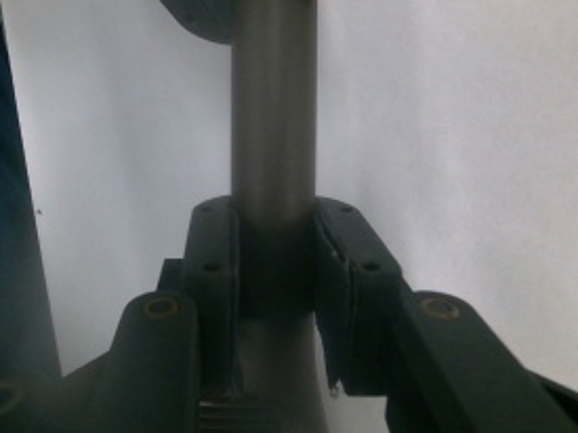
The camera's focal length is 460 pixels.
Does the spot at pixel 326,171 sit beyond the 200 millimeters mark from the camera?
Nope
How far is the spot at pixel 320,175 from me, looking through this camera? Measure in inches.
Looks like 5.7 inches.
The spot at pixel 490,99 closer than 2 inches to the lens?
Nope
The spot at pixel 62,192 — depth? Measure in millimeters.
About 156 millimeters.
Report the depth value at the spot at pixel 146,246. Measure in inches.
Close to 6.0 inches.
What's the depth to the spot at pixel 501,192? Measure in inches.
About 5.4 inches.
